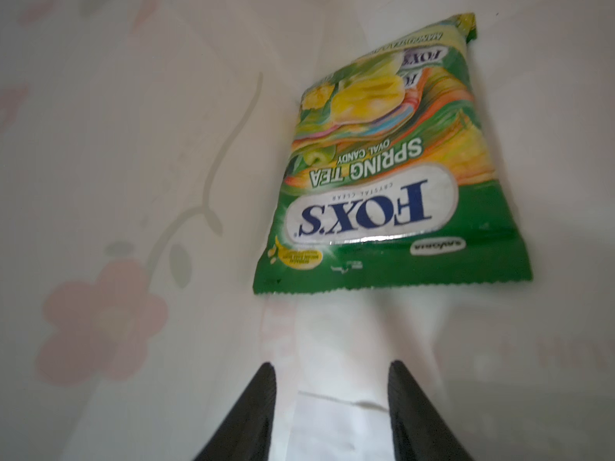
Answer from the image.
how far left or right do the fingers have to go to be in line with the green Spring Tea pouch at pixel 388,178
No need to be exact.
Answer:
right by 32 millimeters
Please tell me if, in the camera image, the end effector must shift up or down to be aimed at the green Spring Tea pouch at pixel 388,178.
Answer:
up
how far ahead along the gripper direction is the green Spring Tea pouch at pixel 388,178
No need to be exact.
Answer:
74 millimeters
